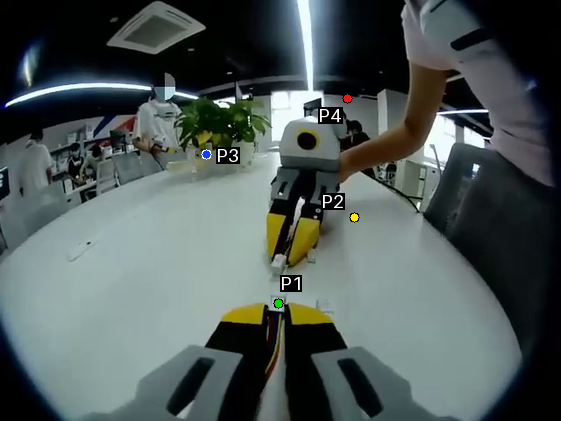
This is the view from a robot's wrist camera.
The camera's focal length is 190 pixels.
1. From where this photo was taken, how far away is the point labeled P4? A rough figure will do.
~433 cm.
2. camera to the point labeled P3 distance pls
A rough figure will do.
~61 cm.
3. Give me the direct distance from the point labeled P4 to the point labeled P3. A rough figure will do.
~541 cm.
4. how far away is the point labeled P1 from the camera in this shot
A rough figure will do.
~12 cm.
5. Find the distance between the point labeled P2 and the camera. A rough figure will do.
~28 cm.
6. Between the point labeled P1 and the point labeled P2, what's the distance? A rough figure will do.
~21 cm.
